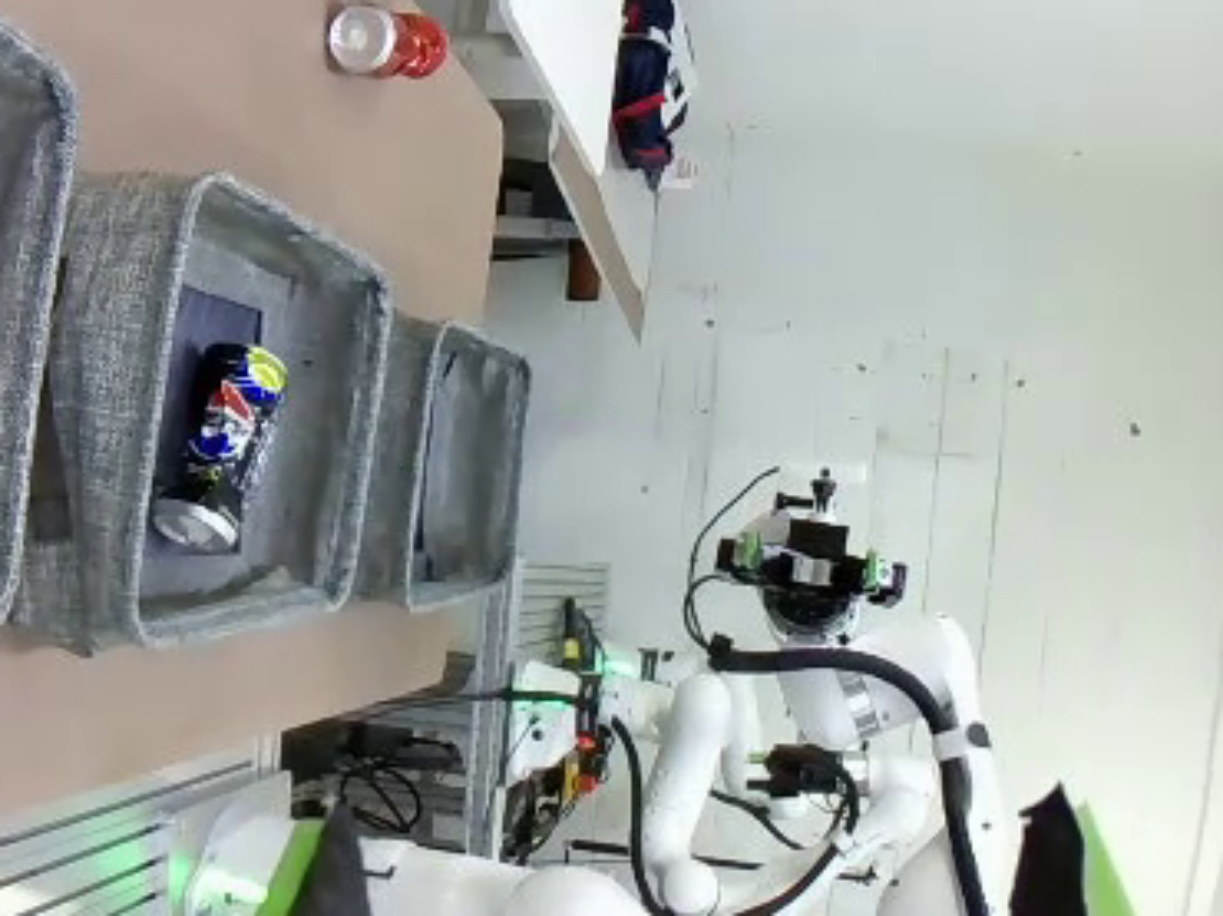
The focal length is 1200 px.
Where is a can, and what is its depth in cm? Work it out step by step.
Position in the image: (239, 381)
Edge pixels: (188, 550), (251, 348)
Size in pixels = √((251 - 188)² + (550 - 348)²) = 212 px
Actual size ≈ 12.0 cm
Depth = focal length · actual size / size in pixels = 1200 · 12.0 / 212 = 67.9 cm
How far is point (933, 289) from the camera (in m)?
3.561
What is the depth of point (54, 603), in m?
0.509
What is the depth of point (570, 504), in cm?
371.1
